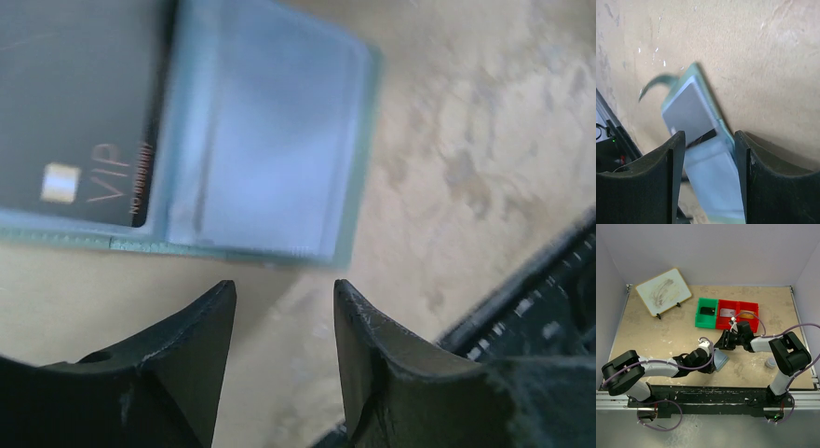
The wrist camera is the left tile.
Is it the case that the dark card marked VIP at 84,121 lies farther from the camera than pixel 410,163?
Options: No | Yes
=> No
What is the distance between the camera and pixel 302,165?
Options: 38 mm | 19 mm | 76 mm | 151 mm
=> 151 mm
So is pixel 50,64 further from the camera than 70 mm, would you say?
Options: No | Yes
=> Yes
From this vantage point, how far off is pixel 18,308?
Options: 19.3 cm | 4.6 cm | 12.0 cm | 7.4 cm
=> 12.0 cm
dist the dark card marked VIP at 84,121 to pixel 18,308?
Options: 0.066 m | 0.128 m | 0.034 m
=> 0.066 m
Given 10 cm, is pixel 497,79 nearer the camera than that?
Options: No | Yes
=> No
